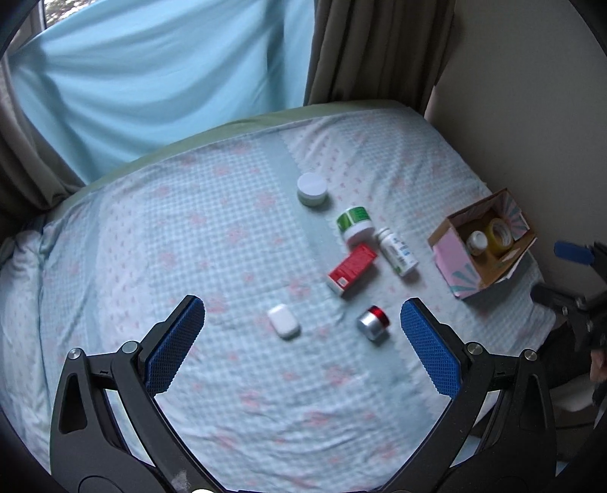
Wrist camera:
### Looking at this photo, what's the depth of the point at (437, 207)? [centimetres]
54.8

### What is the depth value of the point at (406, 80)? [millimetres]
789

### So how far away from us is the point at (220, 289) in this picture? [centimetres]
43.1

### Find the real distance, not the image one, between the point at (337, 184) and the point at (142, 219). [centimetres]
51.3

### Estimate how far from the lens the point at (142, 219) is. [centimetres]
49.7

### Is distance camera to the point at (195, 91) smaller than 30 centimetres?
No

